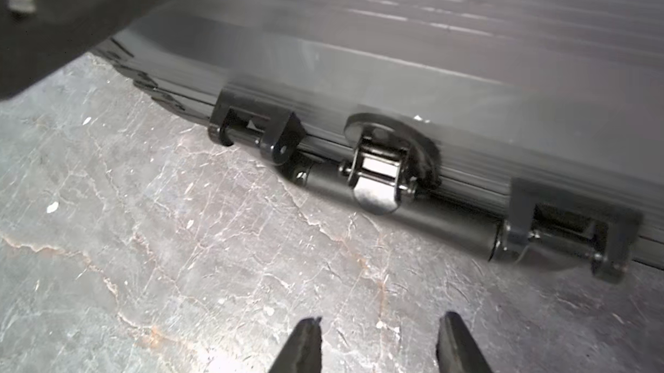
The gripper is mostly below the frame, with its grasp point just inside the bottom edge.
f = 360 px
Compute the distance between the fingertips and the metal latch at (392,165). About 2.1 inches
